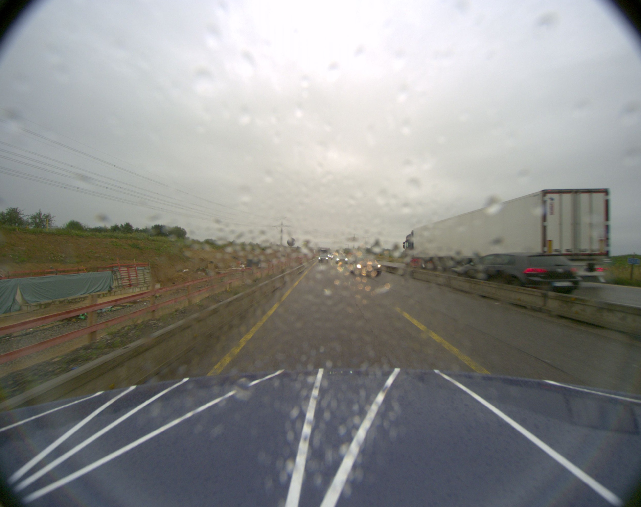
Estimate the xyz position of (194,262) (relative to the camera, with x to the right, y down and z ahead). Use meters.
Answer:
(-28.21, 1.51, 49.97)

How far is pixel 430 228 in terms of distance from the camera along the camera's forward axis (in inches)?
761

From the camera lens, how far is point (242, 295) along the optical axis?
23.1 feet

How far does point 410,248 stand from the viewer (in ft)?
78.3

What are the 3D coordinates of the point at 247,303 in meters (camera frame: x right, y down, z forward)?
(-2.18, 1.39, 6.58)

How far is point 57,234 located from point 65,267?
919cm

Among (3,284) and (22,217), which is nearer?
(3,284)

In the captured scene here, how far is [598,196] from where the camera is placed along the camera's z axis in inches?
307

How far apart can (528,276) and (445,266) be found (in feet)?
39.6

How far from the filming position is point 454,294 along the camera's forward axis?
873 cm

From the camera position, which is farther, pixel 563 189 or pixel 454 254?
pixel 454 254

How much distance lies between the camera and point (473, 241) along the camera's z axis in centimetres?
1376

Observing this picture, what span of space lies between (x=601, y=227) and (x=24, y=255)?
45.8 meters

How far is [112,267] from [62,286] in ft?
26.9

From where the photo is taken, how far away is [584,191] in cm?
785

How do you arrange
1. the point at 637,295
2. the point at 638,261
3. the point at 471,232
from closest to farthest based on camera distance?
the point at 637,295 → the point at 638,261 → the point at 471,232

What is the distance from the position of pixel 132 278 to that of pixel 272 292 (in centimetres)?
3458

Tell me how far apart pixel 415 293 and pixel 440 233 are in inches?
429

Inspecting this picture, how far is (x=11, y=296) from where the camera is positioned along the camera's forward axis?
20347 millimetres

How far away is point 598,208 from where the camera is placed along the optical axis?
7785 mm

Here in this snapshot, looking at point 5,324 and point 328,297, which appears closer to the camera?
point 328,297

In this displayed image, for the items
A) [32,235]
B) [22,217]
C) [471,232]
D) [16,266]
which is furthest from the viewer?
[22,217]

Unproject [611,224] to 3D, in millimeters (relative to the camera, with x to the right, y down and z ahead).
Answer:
(10083, -1077, 7820)
